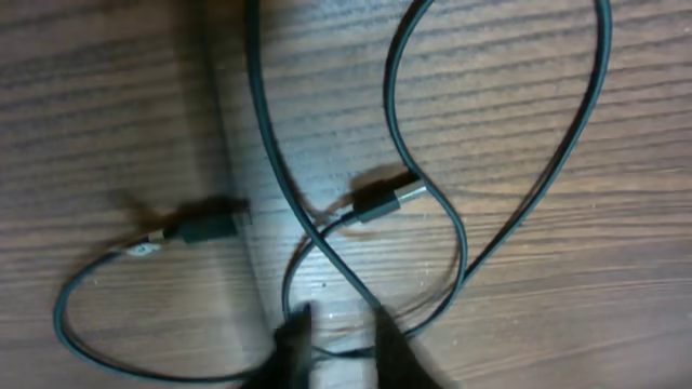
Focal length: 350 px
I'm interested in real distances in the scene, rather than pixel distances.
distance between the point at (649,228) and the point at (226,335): 244 mm
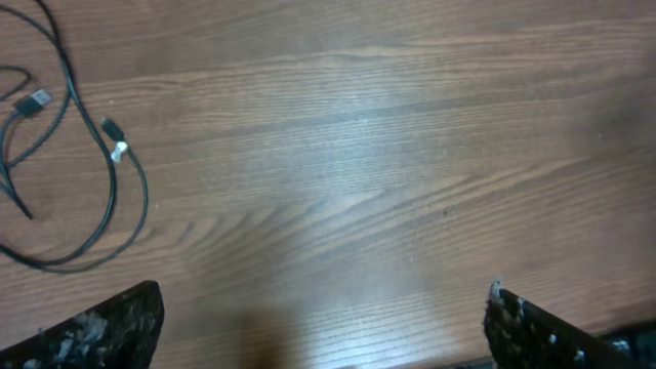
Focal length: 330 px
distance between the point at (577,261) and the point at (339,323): 290 mm
